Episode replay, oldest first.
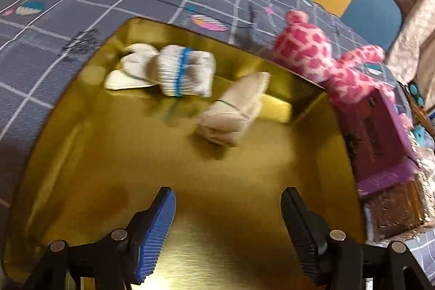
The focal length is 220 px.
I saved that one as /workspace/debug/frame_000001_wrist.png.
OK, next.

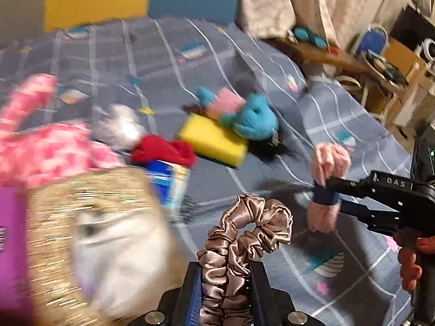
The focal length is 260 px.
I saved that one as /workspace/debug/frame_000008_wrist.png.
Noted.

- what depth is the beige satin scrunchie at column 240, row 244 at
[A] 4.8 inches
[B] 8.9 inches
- A
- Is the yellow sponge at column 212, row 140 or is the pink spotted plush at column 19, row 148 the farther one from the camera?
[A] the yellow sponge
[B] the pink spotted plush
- A
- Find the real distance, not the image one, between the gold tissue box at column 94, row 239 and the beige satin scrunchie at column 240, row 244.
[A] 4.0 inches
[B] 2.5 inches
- A
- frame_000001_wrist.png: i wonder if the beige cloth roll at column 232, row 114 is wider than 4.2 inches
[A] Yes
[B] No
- B
